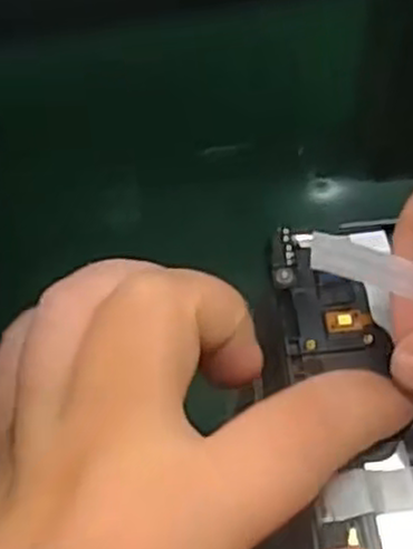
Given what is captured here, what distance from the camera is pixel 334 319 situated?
0.661 ft

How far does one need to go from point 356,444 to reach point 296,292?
0.052 meters

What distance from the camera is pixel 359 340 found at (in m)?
0.198

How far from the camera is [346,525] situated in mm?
173

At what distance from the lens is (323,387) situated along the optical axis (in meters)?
0.165

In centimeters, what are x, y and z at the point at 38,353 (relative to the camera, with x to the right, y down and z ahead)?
(-3.6, 1.7, 17.3)

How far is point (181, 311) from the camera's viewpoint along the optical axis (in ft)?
0.558

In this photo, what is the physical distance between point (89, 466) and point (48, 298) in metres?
0.037

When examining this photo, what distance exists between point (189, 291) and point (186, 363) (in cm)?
1.5

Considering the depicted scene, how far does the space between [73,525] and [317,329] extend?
7.6 centimetres

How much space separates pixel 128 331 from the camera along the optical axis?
0.167 metres

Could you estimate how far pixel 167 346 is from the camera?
6.59 inches

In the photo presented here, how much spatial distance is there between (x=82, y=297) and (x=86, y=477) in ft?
0.122

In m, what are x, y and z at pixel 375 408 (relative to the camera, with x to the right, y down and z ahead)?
(0.036, 0.029, 0.173)

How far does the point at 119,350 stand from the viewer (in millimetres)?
167

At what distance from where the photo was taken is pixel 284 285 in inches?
8.18

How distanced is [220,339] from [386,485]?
0.049 metres

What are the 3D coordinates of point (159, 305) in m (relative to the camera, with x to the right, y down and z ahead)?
(-0.010, 0.006, 0.168)
